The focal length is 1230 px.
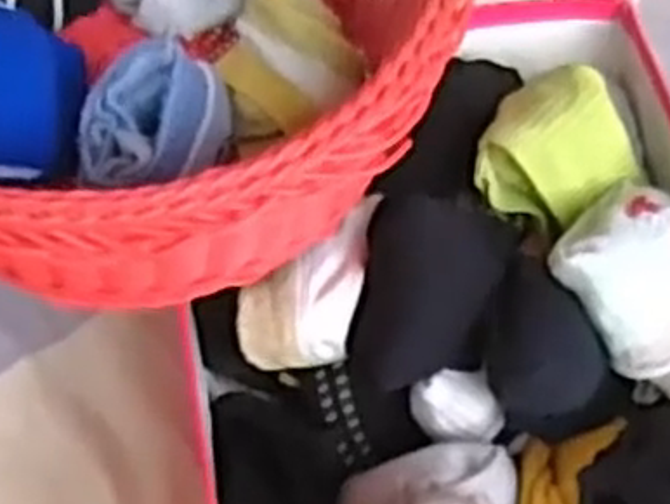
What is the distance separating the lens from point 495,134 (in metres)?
0.558

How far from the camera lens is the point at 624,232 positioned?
0.524m

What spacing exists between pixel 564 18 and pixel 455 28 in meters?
0.157

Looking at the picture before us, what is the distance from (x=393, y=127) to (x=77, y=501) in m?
0.246

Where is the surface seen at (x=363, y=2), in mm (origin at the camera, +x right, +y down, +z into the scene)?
(14, -122, 596)

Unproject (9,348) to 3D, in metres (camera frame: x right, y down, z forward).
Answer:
(-0.170, 0.050, 0.651)

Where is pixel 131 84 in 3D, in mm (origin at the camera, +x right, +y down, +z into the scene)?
(-84, -69, 509)

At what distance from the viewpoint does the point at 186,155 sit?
1.646ft

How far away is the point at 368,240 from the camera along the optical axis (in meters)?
0.536

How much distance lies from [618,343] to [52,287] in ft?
0.774

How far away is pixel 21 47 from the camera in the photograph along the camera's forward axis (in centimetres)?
53.2

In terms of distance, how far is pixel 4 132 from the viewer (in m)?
0.508

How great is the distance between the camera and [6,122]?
1.664 ft

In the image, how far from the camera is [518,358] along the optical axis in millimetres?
498

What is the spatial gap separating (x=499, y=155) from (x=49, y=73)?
8.03 inches

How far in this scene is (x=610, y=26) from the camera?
2.003 feet
